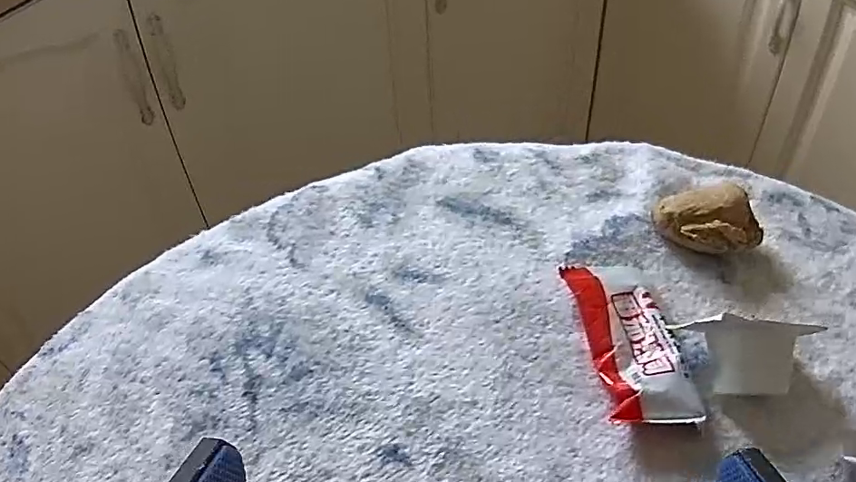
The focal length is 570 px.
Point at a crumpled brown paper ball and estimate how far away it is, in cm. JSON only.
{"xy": [709, 218], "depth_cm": 22.0}
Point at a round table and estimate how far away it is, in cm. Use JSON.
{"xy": [340, 379], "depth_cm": 19.2}
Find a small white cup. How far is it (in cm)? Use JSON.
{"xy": [748, 357], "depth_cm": 18.0}
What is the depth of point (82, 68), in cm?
52.6
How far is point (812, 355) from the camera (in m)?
0.197
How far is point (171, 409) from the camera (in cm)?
18.2
